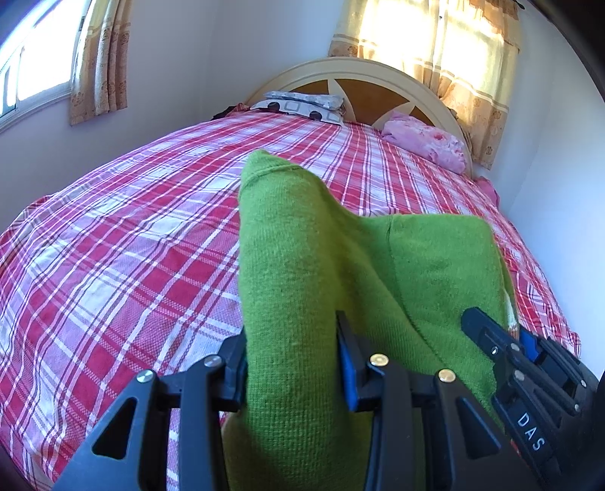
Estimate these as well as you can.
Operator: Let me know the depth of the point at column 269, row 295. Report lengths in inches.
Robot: 3.7 in
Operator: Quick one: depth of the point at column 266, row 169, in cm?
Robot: 16.5 cm
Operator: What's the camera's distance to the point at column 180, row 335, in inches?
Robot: 7.8 in
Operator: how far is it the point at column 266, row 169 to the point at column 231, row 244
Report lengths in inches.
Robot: 6.5 in
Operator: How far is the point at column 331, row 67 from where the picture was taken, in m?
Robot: 1.259 m
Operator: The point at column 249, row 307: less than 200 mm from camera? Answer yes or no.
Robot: yes
